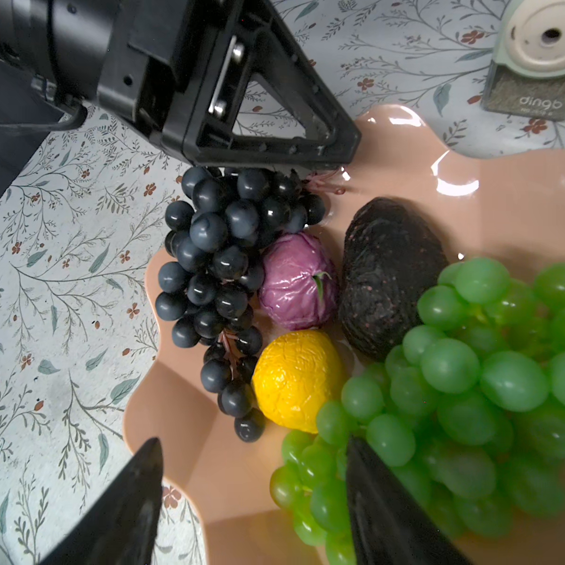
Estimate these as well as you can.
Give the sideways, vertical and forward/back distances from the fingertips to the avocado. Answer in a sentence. The move that takes the tool tip to the avocado, in its own frame, is 7.5 cm to the right, 2.0 cm up and 8.8 cm forward.
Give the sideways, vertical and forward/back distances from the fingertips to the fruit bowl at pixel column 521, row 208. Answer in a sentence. The move that takes the tool tip to the fruit bowl, in its own frame, is 13.9 cm to the right, 4.3 cm up and 9.6 cm forward.
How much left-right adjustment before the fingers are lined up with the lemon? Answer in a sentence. To be in line with the lemon, the fingertips should slide 2.4 cm to the right.
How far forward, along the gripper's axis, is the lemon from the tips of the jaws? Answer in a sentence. The axial distance from the jaws to the lemon is 6.4 cm.
